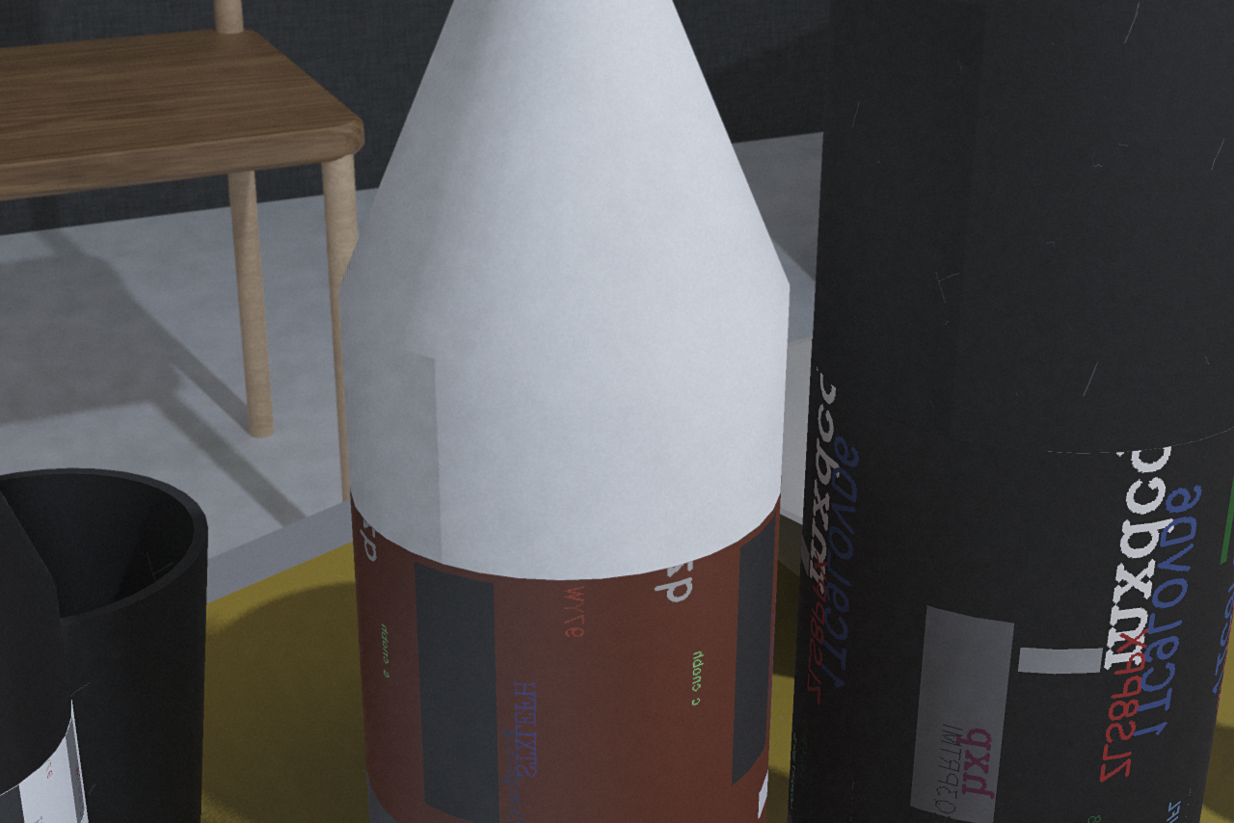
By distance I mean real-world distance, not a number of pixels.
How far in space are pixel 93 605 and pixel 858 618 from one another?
18.8 cm

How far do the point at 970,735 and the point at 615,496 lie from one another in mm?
105

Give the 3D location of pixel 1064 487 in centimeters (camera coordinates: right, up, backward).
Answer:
(7.9, -1.3, -33.5)

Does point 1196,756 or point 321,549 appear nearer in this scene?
point 1196,756

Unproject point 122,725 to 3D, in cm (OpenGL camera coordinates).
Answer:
(-10.3, -6.5, -39.3)

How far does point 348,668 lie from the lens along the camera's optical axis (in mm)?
556

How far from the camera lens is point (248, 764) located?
511 mm

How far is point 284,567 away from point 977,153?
35.5 cm

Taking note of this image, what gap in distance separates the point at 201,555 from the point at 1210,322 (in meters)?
0.211

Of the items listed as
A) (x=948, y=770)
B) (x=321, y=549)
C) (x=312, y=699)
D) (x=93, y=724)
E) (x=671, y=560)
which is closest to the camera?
(x=671, y=560)

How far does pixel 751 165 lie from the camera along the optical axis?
10.186ft

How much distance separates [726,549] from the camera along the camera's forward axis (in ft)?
1.019

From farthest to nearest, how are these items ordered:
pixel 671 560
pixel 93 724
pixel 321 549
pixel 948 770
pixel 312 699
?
1. pixel 321 549
2. pixel 312 699
3. pixel 93 724
4. pixel 948 770
5. pixel 671 560

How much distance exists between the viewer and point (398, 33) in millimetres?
2899

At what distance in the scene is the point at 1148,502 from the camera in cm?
33.8

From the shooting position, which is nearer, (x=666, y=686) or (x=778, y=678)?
(x=666, y=686)

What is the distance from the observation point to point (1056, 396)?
32.8 cm

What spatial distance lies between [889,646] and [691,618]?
6.6cm

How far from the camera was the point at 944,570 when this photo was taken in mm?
349

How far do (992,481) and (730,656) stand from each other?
0.192 feet

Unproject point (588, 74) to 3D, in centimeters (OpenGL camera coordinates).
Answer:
(-0.4, 5.1, -28.5)

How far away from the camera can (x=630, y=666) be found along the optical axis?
30.9cm

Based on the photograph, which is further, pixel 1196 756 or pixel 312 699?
pixel 312 699
